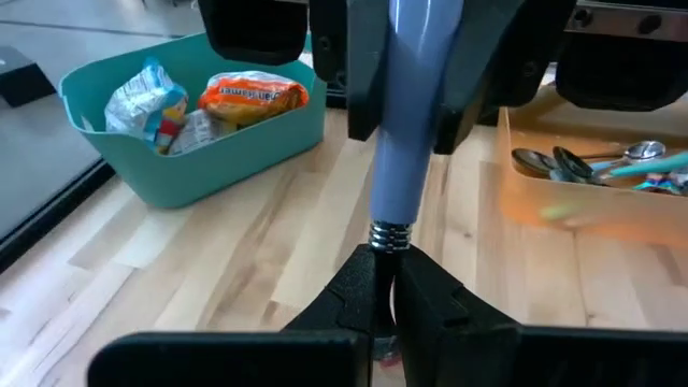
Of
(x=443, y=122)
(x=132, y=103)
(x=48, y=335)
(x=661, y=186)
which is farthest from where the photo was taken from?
(x=661, y=186)

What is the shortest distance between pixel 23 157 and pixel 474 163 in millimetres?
2514

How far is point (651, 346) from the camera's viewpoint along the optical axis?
3.5 centimetres

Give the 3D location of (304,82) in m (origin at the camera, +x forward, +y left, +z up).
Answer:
(0.481, 0.058, 0.158)

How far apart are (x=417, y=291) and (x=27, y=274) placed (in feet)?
1.401

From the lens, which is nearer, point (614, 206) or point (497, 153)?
point (614, 206)

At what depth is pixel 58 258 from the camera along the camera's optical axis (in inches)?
13.86

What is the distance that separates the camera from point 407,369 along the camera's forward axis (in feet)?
0.261

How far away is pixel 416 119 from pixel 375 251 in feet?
0.123

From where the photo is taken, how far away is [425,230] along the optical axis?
0.361m

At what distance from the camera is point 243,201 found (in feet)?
1.315

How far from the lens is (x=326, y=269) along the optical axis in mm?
332

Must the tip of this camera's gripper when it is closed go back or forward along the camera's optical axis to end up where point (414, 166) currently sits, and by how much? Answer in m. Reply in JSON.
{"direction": "back", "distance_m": 0.021}

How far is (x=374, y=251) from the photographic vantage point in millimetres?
97

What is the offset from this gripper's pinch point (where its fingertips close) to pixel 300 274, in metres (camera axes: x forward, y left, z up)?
(0.219, 0.054, -0.054)

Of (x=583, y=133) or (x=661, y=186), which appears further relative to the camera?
(x=583, y=133)

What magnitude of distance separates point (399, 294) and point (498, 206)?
0.332 meters

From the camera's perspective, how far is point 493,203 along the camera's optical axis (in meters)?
0.384

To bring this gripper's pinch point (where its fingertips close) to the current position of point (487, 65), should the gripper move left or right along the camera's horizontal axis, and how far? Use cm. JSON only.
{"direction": "right", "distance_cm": 2.1}

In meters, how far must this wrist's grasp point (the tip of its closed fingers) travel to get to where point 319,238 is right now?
0.254

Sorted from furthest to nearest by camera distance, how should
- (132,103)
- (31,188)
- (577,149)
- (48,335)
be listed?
1. (31,188)
2. (577,149)
3. (132,103)
4. (48,335)

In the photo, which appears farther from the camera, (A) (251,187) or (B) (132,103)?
(A) (251,187)

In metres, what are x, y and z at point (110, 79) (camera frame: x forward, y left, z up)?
(0.407, 0.279, 0.139)

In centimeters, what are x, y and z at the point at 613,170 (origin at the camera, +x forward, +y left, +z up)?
(39.6, -30.6, 3.0)

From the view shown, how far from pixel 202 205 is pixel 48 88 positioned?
115.69 inches

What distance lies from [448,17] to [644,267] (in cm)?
36.5

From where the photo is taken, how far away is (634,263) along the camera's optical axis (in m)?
0.321
